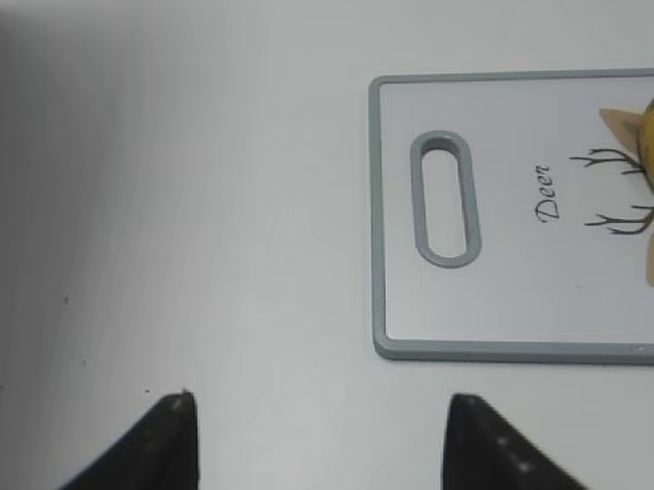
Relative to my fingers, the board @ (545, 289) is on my right.
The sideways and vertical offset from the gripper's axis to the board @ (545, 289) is 5 inches to the right and 3 inches down.
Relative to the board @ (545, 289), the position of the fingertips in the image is lower.
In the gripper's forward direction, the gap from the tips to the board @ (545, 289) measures 10 inches.
